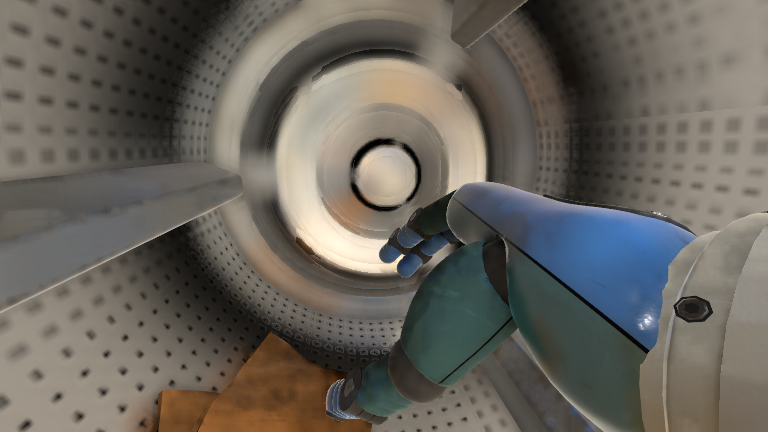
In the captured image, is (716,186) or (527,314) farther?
(716,186)

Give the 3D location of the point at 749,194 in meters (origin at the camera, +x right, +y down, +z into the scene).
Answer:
(0.267, -0.016, 0.203)

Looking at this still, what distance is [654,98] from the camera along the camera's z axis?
0.25 metres

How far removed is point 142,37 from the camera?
0.20 metres

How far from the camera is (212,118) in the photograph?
0.35m

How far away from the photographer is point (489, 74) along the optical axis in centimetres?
39.2

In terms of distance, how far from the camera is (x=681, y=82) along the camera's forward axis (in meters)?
0.23

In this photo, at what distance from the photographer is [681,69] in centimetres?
22.2

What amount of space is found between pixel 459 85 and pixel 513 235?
35.7cm

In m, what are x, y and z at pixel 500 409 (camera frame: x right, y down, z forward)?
(0.118, 0.196, 0.281)

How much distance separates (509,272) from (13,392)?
0.23 m

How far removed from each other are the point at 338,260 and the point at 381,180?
0.14 m

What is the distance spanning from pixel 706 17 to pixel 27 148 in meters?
0.44

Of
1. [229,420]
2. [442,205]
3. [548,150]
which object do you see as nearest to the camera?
[442,205]

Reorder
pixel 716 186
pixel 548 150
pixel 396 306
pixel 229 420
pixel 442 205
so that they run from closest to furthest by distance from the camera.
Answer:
pixel 442 205 → pixel 229 420 → pixel 716 186 → pixel 548 150 → pixel 396 306

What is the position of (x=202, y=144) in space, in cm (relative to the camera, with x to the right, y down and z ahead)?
(-22.4, -8.8, 34.3)

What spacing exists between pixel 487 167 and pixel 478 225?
34.2 centimetres

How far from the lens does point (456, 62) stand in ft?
1.24

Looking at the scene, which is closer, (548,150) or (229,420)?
(229,420)

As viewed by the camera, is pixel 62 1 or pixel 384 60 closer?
pixel 62 1

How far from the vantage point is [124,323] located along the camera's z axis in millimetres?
201

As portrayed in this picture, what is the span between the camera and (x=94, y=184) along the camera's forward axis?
180mm

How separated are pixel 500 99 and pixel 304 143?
287mm
